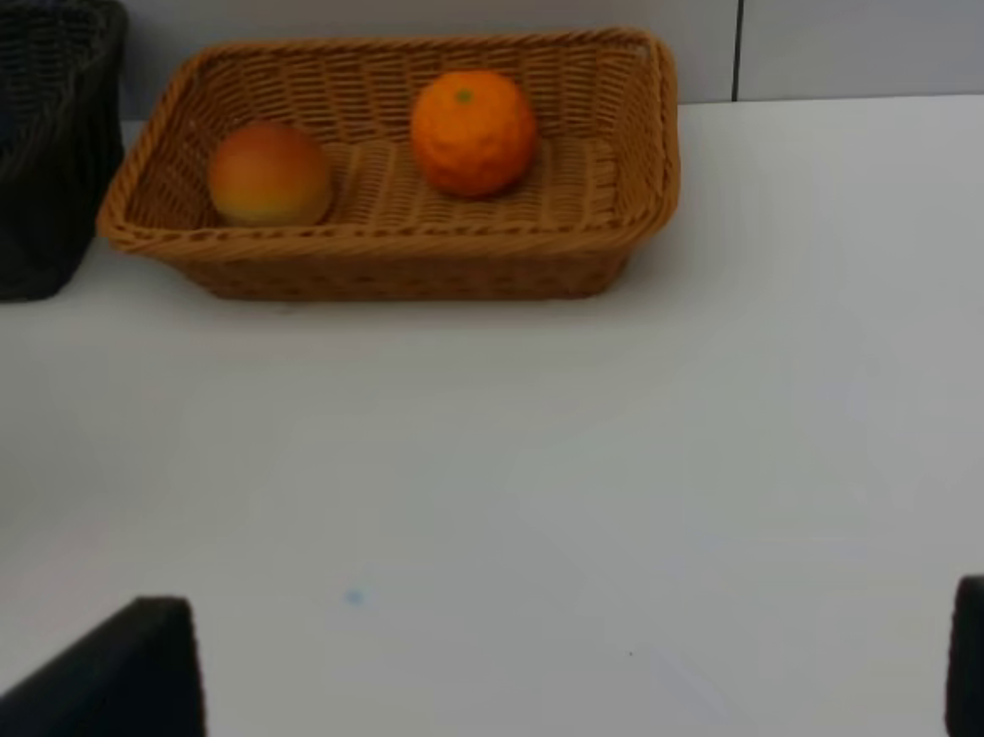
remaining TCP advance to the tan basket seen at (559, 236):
0.377 m
